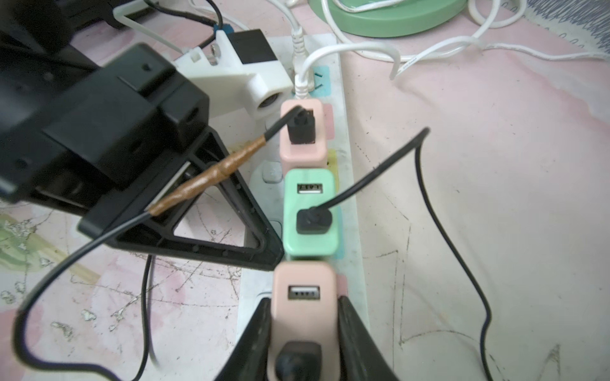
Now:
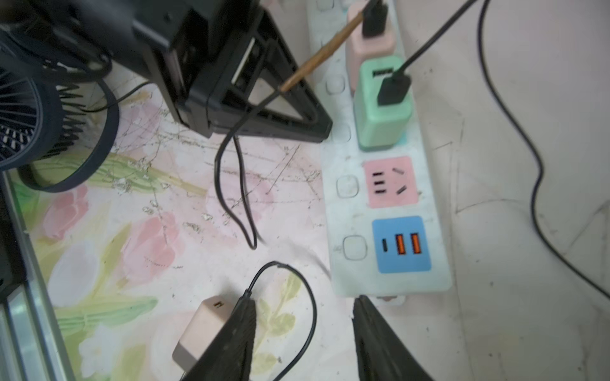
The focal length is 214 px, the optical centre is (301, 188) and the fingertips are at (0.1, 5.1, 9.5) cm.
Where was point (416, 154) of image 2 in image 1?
[353, 272]
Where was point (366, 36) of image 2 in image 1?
[293, 142]
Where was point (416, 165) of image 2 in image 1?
[352, 287]
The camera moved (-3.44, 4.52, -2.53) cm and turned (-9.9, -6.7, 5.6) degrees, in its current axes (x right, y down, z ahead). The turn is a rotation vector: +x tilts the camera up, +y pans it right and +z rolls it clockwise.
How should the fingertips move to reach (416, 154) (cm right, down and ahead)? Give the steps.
Match in image 1: (353, 272)
Lens distortion: small, but non-square pixels can throw off triangulation
Depth: about 15.7 cm
Right of the camera: about 8.5 cm
Down from the camera: about -2.3 cm
From the fingertips = (right, down, depth) - fingertips = (8.5, -2.3, 15.7) - (0.1, 5.1, 9.5) = (8.4, -7.4, 6.2) cm
If I closed now, would that point be between the fingertips? no
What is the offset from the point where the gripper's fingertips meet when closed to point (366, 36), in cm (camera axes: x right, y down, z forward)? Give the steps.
Match in image 1: (293, 142)
Lens distortion: small, but non-square pixels can throw off triangulation
Depth: about 13.1 cm
Right of the camera: about 4.0 cm
Down from the camera: about -8.7 cm
From the fingertips = (right, down, depth) - fingertips = (4.0, -8.7, 13.1) - (0.1, 5.1, 9.5) = (3.9, -13.8, 3.6) cm
If I closed now, would that point be between the fingertips? no
